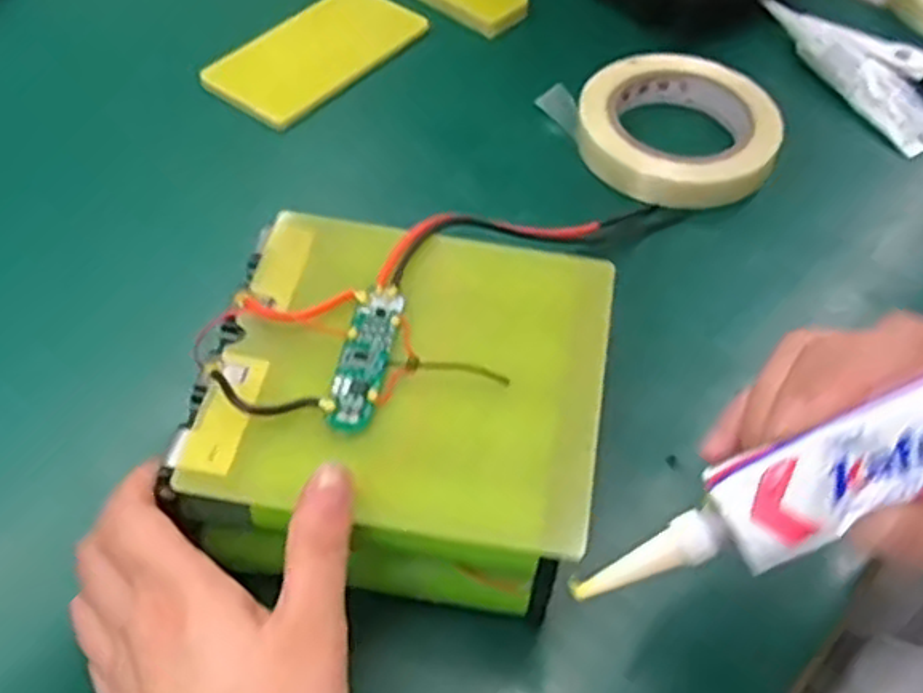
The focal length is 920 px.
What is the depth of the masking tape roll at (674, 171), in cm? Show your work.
Edges: (572, 131), (784, 131)
True size ≈ 12.3 cm
Size in the image = 784 - 572 = 212 px
Depth = focal length · true size / size in the image = 920 · 12.3 / 212 = 53.4 cm
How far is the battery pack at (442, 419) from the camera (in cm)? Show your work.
Edges: (195, 382), (598, 445)
True size ≈ 16.0 cm
Size in the image = √((598 - 195)² + (445 - 382)²) = 408 px
Depth = focal length · true size / size in the image = 920 · 16.0 / 408 = 36.1 cm
